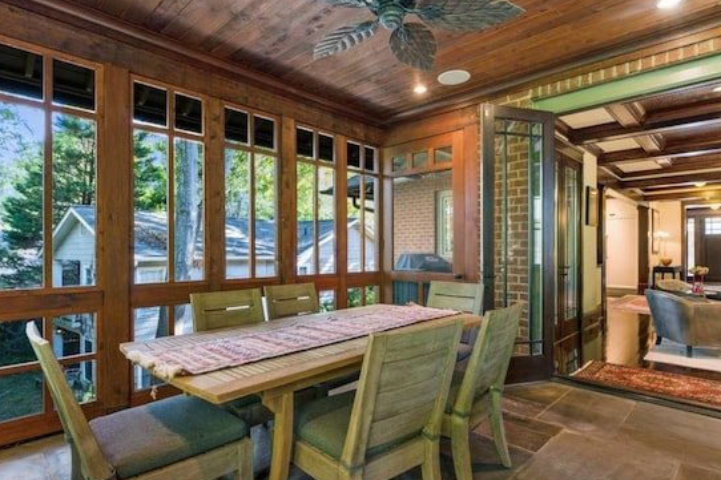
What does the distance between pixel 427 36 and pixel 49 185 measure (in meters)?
2.51

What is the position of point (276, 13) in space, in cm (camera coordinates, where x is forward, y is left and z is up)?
(265, 55, 149)

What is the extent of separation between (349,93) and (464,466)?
3.42 m

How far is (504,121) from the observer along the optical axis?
3.58 metres

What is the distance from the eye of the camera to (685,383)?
3401mm

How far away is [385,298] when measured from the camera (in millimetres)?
4703

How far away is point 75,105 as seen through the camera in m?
2.71

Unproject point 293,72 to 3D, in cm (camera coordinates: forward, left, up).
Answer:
(355, 59, 148)

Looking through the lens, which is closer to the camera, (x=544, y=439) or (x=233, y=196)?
(x=544, y=439)

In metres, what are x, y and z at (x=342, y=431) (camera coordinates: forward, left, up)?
(1.56, 0.07, -0.76)

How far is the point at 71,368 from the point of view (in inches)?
105

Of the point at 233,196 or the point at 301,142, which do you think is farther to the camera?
the point at 301,142

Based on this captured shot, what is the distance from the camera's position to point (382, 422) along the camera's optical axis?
1.45 metres

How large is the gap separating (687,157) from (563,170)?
326 cm

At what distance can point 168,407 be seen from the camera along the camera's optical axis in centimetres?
178

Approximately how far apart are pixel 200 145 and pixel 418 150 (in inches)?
90.5

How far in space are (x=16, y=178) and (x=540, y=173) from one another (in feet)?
12.9

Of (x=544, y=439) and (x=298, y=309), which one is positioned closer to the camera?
(x=544, y=439)

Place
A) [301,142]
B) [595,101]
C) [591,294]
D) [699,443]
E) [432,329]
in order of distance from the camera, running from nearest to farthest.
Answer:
[432,329]
[699,443]
[595,101]
[301,142]
[591,294]

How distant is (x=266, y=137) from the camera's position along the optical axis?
3723 millimetres

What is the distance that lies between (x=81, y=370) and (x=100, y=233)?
93 centimetres

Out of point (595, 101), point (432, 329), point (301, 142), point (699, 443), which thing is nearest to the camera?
point (432, 329)

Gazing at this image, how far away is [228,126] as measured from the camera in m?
3.52
